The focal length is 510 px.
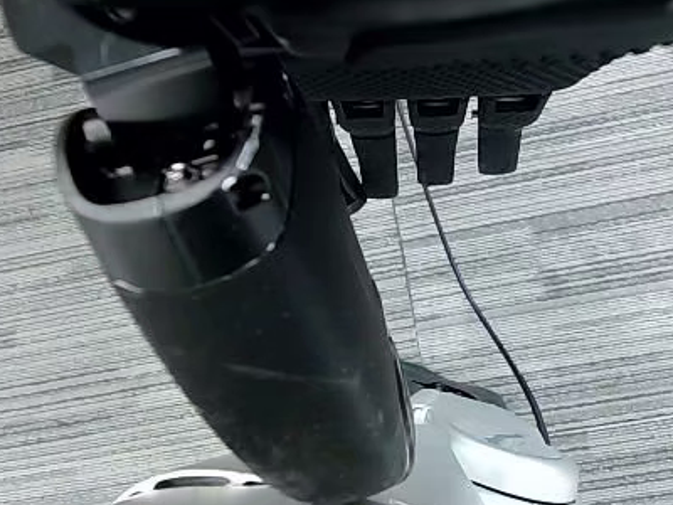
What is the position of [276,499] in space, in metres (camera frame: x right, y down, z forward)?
(-0.019, 0.079, 0.168)

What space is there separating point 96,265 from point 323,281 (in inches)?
26.09

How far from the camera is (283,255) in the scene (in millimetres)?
75

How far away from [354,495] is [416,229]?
473 mm

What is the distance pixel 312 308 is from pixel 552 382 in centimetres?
53.3

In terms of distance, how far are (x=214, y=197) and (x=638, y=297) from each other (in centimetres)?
57.6

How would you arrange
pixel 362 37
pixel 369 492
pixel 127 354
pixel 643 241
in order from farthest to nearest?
pixel 127 354
pixel 643 241
pixel 369 492
pixel 362 37

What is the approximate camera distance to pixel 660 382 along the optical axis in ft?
1.690

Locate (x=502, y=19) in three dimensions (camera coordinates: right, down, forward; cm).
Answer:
(1.8, -2.5, 5.3)

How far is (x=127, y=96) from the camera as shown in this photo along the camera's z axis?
6.4cm

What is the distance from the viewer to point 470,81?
0.243 ft

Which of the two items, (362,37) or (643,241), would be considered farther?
(643,241)

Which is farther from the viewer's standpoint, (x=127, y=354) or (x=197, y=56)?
(x=127, y=354)

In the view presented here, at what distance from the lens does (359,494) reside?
13.0 centimetres

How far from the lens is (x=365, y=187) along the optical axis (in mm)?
158

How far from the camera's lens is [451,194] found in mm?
580

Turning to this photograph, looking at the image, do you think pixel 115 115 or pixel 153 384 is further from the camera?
pixel 153 384

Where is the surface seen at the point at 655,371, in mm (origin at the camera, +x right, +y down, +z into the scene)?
(339, 126, 517)

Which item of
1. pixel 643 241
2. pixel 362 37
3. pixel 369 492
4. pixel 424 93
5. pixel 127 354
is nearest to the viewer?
pixel 362 37

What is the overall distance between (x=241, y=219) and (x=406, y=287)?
52.7 cm

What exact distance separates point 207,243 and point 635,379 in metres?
0.580

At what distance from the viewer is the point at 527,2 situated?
2.02 inches

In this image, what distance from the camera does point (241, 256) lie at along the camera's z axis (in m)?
0.072
